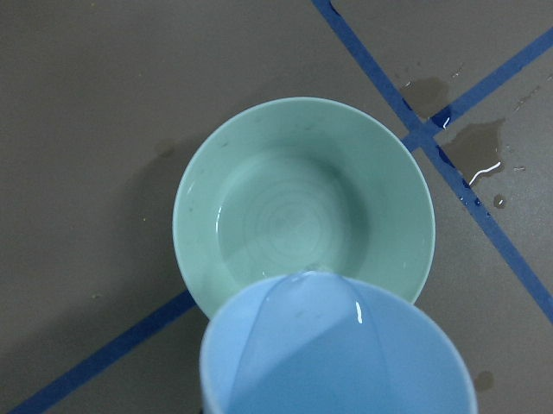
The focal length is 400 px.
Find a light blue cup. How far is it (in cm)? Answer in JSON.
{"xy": [417, 375], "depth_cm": 14.0}
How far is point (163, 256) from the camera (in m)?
0.218
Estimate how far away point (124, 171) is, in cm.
22.2
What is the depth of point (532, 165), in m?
0.245
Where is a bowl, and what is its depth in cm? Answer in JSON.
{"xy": [302, 185], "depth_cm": 22.5}
